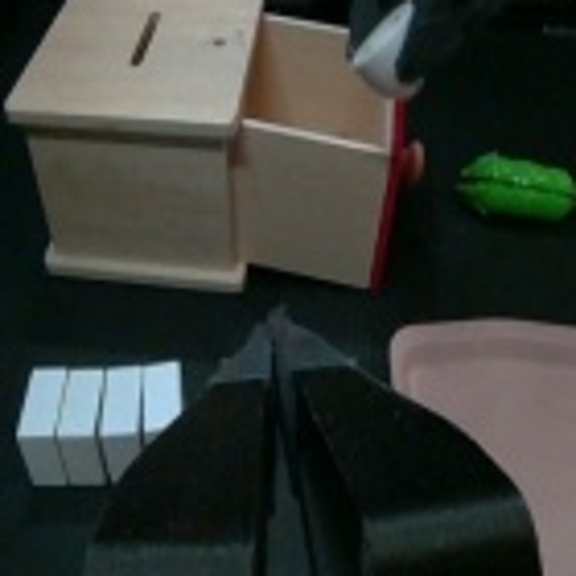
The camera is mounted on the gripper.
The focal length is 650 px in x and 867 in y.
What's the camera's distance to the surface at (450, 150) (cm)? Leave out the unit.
58.0
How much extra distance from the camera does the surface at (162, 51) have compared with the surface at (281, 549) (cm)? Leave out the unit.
7.5
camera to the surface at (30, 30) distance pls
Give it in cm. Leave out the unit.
69.1
